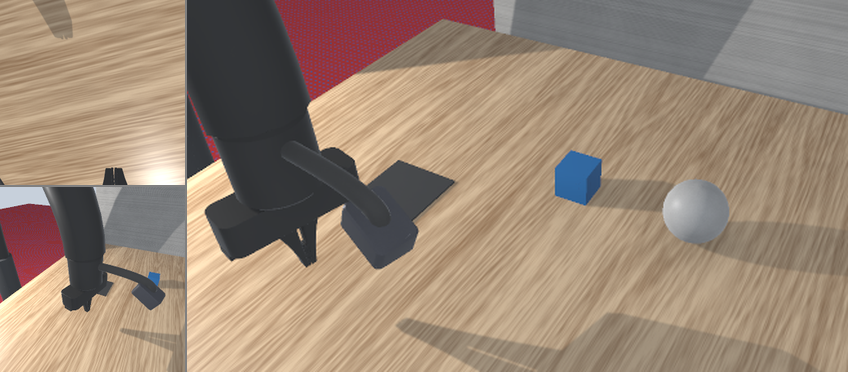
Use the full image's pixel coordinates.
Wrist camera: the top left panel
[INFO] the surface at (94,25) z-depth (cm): 12.6
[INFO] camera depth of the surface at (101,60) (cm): 13.7
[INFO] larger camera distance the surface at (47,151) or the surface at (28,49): surface at (47,151)
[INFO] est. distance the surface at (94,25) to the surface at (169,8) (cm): 4.5
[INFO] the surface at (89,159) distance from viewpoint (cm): 18.3
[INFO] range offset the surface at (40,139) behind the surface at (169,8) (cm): 5.3
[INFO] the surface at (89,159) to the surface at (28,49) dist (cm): 10.4
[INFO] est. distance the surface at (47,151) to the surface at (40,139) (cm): 1.3
